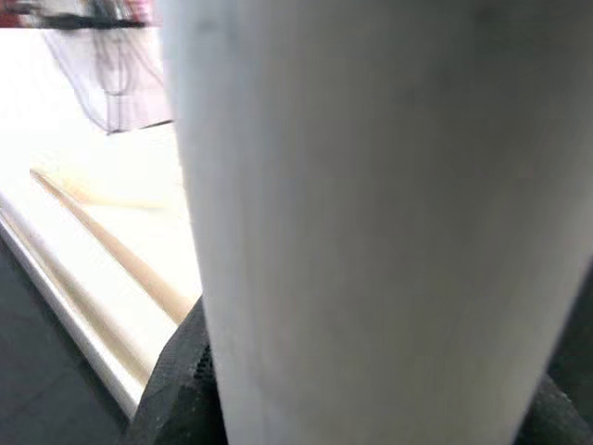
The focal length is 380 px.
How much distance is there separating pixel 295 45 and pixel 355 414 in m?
0.05

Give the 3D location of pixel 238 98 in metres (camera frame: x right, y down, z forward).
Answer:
(-0.006, -0.013, 0.040)

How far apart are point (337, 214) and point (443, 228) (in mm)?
12

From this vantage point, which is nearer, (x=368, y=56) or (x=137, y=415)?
(x=368, y=56)

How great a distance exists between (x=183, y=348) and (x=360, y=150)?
0.05 meters

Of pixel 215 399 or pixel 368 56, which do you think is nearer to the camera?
pixel 368 56

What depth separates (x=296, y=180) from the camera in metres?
0.04

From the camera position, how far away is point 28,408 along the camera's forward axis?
0.16m

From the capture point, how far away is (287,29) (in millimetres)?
36

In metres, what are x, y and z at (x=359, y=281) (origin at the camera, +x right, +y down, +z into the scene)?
(0.008, 0.008, 0.046)

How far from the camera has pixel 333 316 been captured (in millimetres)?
48

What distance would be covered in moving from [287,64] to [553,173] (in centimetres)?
3.2

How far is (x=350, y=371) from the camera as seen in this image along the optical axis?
52mm

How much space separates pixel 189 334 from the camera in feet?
0.22

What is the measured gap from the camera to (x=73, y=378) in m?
0.17

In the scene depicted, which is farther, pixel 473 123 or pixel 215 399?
pixel 215 399

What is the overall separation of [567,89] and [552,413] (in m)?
0.05

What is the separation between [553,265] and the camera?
0.168 feet

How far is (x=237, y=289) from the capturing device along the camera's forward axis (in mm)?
52

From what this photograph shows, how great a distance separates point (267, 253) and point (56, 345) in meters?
0.19

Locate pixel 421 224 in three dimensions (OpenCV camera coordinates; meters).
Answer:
(0.014, 0.001, 0.042)
